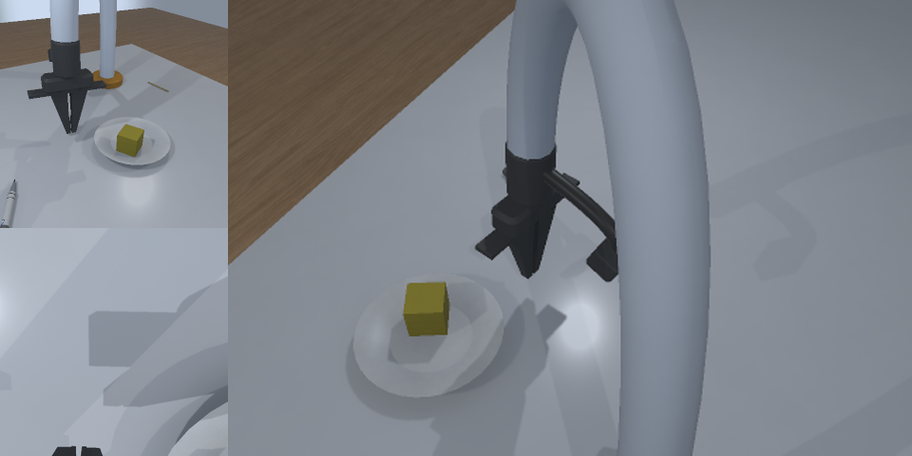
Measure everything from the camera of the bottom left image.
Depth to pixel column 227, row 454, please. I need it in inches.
6.4 in.
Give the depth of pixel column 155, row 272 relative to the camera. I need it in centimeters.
12.7 cm.
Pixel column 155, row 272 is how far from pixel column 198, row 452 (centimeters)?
9.0 cm.
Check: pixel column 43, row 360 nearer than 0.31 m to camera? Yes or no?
Yes.
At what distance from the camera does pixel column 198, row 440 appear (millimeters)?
147 mm.
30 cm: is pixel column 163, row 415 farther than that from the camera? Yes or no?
No.
